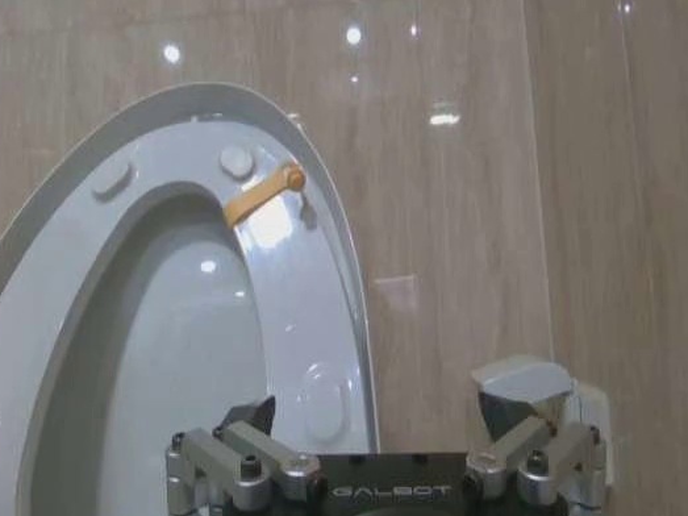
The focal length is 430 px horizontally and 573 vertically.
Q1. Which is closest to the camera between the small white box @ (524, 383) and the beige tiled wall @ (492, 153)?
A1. small white box

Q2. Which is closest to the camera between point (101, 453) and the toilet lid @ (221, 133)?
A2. point (101, 453)

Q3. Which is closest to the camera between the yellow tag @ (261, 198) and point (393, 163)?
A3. yellow tag @ (261, 198)

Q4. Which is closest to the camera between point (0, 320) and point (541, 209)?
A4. point (0, 320)

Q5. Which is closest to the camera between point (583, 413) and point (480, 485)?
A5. point (480, 485)

